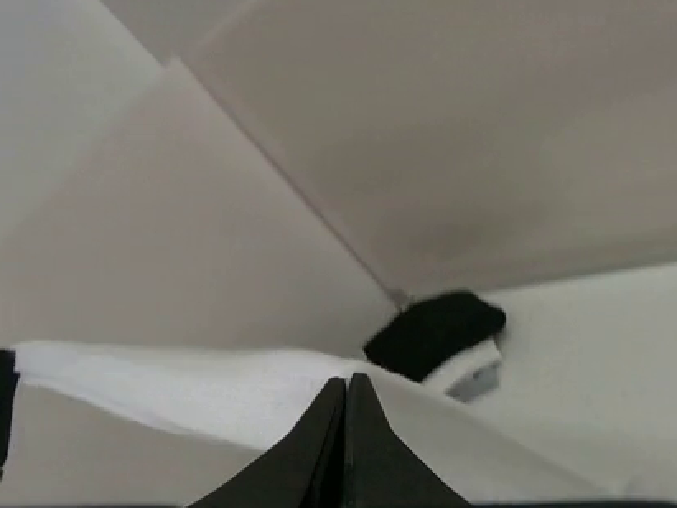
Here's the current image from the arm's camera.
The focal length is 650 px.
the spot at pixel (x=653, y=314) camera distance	73.4 cm
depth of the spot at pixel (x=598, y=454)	65.3 cm
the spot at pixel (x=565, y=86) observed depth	73.5 cm
